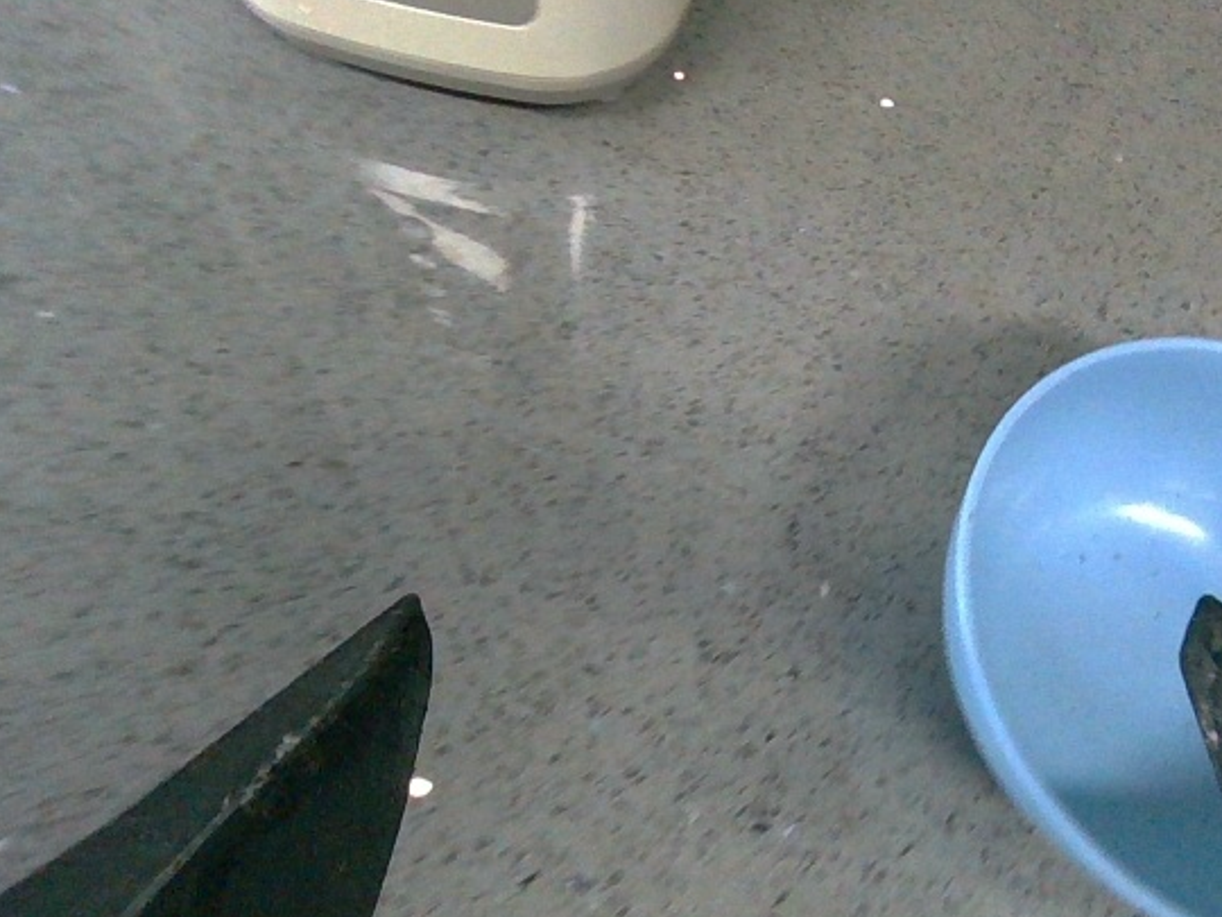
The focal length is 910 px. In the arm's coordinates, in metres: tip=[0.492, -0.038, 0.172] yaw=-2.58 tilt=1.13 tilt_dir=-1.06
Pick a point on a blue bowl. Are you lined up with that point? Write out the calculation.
Blue bowl: pixel (1164, 472)
Going straight down, the gripper lands at: (682, 848)
Error right in the image ≈ 0.123 m
Error up in the image ≈ 0.090 m
Image right, in the arm's axes = (cos(yaw), sin(yaw)) = (cos(-2.58), sin(-2.58)) = (-0.846, -0.533)
Image up, in the arm's axes = (-sin(yaw), cos(yaw)) = (0.533, -0.846)
Move = error right · image right + error up · image up = 0.123 · (-0.846, -0.533) + 0.090 · (0.533, -0.846) = (-0.056, -0.142) m
New position = tip + move = (0.492, -0.038) + (-0.056, -0.142) = (0.436, -0.180) m
Length of the move = √((-0.056)² + (-0.142)²) = 0.153 m
Lined up (within 0.02 m)? 0.153 ≥ 0.02, so no
